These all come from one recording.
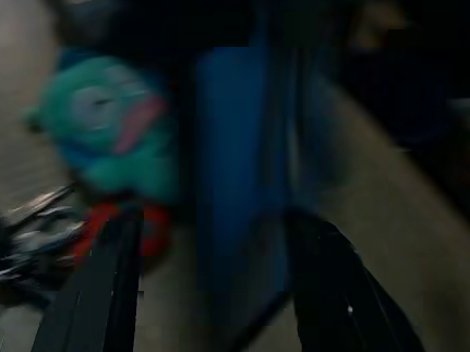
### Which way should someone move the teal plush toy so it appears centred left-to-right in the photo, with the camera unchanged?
right

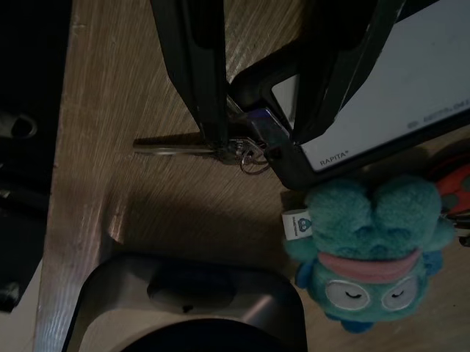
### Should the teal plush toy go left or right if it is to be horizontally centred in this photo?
left

